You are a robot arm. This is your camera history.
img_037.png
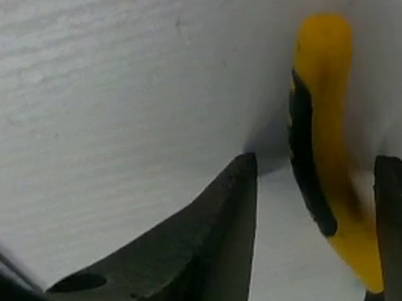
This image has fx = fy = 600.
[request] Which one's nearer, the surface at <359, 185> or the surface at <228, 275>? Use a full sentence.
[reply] When the surface at <359, 185> and the surface at <228, 275> are compared by distance to the camera, the closer is the surface at <228, 275>.
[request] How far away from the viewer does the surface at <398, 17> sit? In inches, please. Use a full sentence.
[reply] The camera is separated from the surface at <398, 17> by 4.7 in.
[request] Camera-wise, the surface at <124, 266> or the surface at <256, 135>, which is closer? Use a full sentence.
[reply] Looking at the surface at <124, 266> and the surface at <256, 135>, the camera sits closer to the surface at <124, 266>.
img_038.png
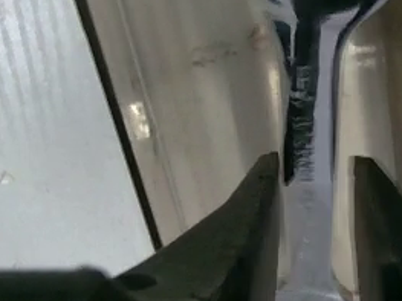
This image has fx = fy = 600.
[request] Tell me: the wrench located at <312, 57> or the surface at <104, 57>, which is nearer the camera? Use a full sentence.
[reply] Between the wrench located at <312, 57> and the surface at <104, 57>, the one that comes first in depth is the wrench located at <312, 57>.
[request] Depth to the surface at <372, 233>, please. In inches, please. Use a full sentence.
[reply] The range from the camera to the surface at <372, 233> is 4.2 in.
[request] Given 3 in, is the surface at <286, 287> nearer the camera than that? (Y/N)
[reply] N
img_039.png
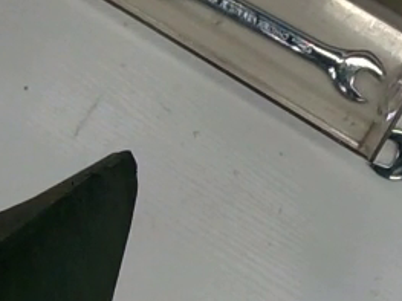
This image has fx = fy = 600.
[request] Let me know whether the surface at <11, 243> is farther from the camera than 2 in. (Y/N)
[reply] Y
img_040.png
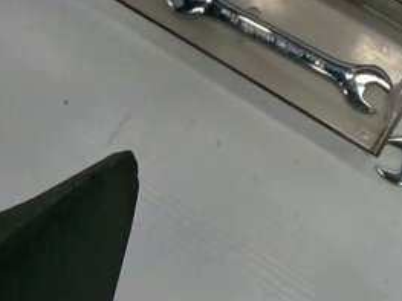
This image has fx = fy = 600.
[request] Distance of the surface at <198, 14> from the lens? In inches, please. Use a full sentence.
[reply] In this image, the depth of the surface at <198, 14> is roughly 15.1 in.
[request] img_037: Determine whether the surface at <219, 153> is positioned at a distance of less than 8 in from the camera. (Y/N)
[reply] Y
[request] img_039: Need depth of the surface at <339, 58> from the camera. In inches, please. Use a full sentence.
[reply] The camera is separated from the surface at <339, 58> by 12.9 in.
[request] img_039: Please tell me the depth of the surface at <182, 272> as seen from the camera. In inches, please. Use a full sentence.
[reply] The depth at the surface at <182, 272> is 14.2 in.
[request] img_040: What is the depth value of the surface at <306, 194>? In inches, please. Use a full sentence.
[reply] The surface at <306, 194> has a depth from the camera of 14.4 in.
